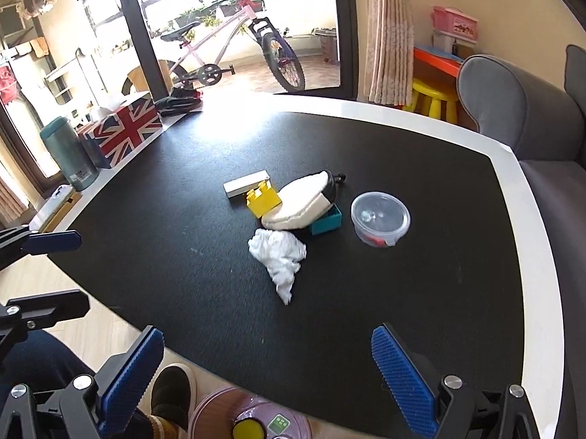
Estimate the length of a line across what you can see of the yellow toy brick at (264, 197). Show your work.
Actual size: about 3.2 cm
Edge pixels: (249, 208), (275, 190)
Size in pixels = sqrt((275 - 249)^2 + (208 - 190)^2) = 32 px
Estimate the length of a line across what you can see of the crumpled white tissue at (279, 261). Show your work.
Actual size: about 4.4 cm
Edge pixels: (266, 270), (305, 245)
Size in pixels = sqrt((305 - 266)^2 + (270 - 245)^2) = 46 px
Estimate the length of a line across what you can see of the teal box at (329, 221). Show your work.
Actual size: about 3.6 cm
Edge pixels: (313, 235), (341, 212)
Size in pixels = sqrt((341 - 313)^2 + (235 - 212)^2) = 36 px
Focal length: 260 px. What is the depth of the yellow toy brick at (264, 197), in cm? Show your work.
Distance = focal length * actual size / size in pixels = 260 * 3.2 / 32 = 26.0 cm
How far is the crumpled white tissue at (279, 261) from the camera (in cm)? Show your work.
Distance = focal length * actual size / size in pixels = 260 * 4.4 / 46 = 24.9 cm
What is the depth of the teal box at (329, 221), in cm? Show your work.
Distance = focal length * actual size / size in pixels = 260 * 3.6 / 36 = 26.0 cm
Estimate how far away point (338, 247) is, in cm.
24.9
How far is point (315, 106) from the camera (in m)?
0.451
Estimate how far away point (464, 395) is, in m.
0.055
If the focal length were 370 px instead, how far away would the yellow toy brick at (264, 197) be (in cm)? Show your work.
Distance = focal length * actual size / size in pixels = 370 * 3.2 / 32 = 37.0 cm
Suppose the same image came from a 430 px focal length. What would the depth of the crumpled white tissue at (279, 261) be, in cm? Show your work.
Distance = focal length * actual size / size in pixels = 430 * 4.4 / 46 = 41.1 cm
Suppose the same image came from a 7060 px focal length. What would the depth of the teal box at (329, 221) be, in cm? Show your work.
Distance = focal length * actual size / size in pixels = 7060 * 3.6 / 36 = 706.0 cm
